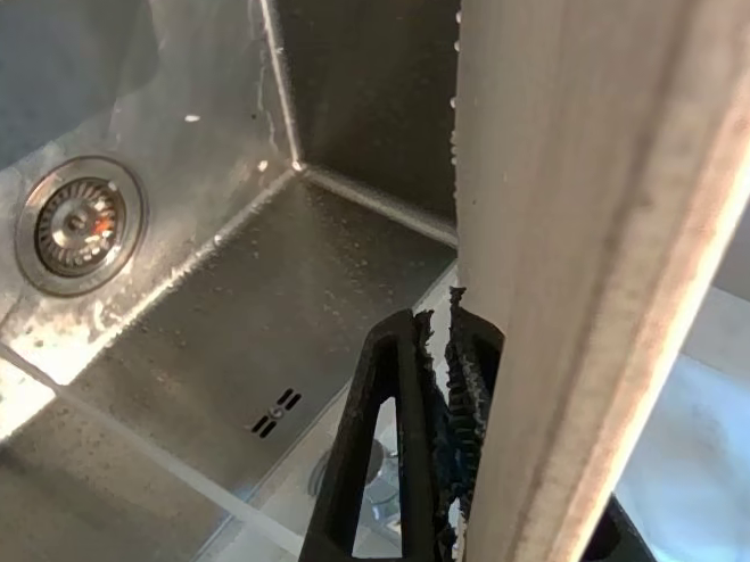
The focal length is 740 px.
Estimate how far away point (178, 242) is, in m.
0.67
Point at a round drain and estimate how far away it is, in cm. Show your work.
Position in the image: (80, 223)
Opposite edges: (50, 292), (109, 160)
Span in the image = sqrt((109 - 50)^2 + (292 - 160)^2) = 145 px
Real span ≈ 11.4 cm
Depth = focal length * real span / span in the image = 740 * 11.4 / 145 = 58.2 cm
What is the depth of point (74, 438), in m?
0.61
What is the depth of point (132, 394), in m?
0.63
